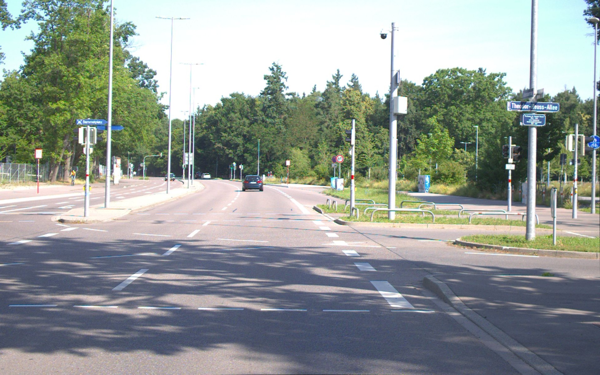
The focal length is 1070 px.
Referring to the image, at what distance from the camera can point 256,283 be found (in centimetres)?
1489

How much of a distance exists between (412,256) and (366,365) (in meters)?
11.5

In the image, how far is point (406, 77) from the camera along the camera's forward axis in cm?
3314

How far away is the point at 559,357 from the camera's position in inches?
352

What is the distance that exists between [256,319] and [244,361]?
2.57 metres

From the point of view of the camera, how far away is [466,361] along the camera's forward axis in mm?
8822

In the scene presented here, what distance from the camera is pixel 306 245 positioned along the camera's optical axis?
886 inches

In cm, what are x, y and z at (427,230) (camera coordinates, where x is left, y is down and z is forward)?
(-357, 129, 2967)

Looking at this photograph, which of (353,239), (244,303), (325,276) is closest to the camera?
(244,303)

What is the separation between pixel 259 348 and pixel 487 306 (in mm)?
4026

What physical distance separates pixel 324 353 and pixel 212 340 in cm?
121

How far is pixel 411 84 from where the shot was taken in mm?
32823

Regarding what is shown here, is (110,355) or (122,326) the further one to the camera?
(122,326)

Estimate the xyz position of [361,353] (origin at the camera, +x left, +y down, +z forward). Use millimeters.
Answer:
(-537, 1436, 9111)

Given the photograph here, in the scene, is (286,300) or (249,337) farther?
(286,300)

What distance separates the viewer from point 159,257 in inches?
753

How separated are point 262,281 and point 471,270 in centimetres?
402

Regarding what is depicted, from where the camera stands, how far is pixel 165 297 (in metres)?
12.9

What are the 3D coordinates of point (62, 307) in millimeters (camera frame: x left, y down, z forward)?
(2604, 1358, 11840)

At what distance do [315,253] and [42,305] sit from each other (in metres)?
9.04

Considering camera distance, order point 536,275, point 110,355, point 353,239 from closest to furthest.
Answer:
point 110,355 → point 536,275 → point 353,239

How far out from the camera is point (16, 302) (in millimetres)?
12434

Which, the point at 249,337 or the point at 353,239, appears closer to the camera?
the point at 249,337
